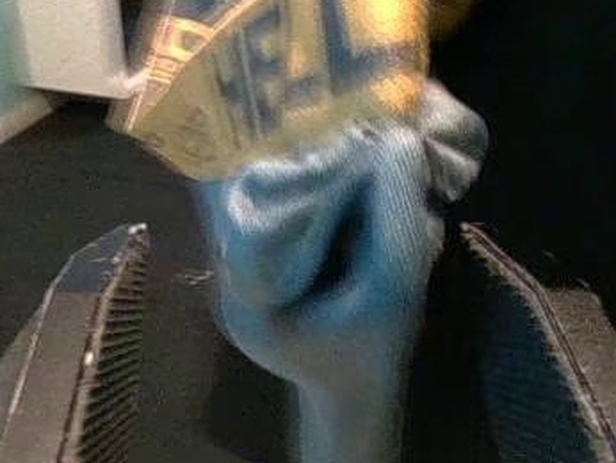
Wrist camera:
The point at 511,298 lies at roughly 9.1 cm from the camera.
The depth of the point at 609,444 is 7.5 cm.
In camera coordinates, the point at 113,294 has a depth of 9.0 cm.
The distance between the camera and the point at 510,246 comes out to 9.7 cm.
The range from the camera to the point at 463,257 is 9.9 cm.
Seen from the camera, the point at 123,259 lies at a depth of 9.6 cm.
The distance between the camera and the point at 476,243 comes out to 9.9 cm.
